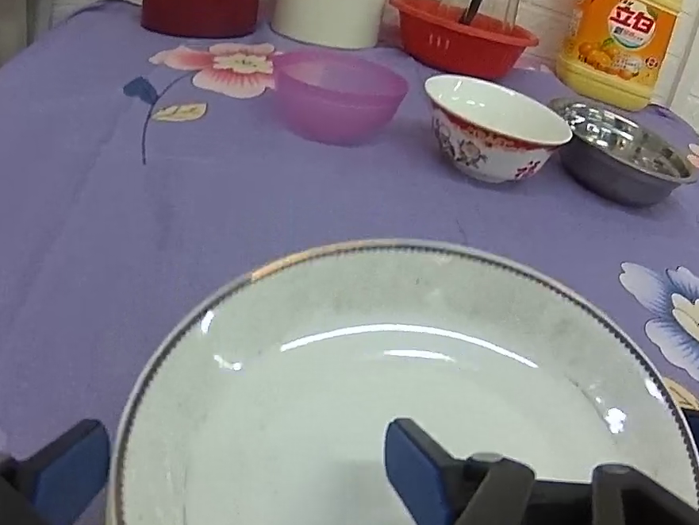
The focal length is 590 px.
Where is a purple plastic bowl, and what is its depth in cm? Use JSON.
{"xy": [329, 96], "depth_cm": 38.0}
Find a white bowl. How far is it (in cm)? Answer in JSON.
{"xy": [497, 136], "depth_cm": 35.5}
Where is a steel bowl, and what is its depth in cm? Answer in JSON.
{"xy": [620, 160], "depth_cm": 38.1}
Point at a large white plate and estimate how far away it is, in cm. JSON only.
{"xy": [250, 440], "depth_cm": 15.9}
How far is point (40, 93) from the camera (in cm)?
42.4
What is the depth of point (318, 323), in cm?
18.9
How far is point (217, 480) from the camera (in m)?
0.15
